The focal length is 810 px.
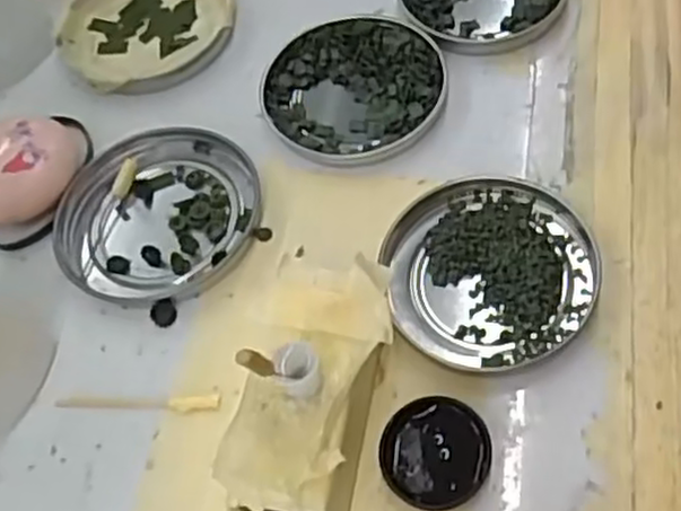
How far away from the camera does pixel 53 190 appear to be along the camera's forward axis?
1.130 ft

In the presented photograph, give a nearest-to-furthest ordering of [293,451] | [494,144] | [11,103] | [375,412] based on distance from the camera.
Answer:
[293,451], [375,412], [494,144], [11,103]

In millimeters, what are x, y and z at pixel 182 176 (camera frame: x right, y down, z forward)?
(-65, -34, 349)

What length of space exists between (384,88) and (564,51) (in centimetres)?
8.2

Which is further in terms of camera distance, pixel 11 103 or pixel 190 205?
pixel 11 103

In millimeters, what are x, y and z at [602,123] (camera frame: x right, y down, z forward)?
(109, -55, 322)

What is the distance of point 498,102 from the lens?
0.341 metres

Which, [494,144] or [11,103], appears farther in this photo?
[11,103]

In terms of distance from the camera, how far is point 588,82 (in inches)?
13.12

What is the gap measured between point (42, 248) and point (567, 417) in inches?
8.40

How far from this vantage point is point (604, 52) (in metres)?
0.336

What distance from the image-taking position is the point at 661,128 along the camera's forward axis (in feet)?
1.048

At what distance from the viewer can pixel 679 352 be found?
10.74 inches

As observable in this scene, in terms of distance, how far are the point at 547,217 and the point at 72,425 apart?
0.187 meters

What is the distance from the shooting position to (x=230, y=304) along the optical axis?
1.032ft

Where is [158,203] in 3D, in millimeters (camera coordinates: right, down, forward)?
(-73, -22, 345)

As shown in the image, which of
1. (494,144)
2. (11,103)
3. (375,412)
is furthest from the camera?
(11,103)

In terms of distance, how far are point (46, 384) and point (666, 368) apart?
221 mm

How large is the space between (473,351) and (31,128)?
0.659 feet

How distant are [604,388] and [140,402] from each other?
162mm

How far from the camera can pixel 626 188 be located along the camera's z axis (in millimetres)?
306

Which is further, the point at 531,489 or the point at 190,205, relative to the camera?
the point at 190,205

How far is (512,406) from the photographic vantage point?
0.898ft
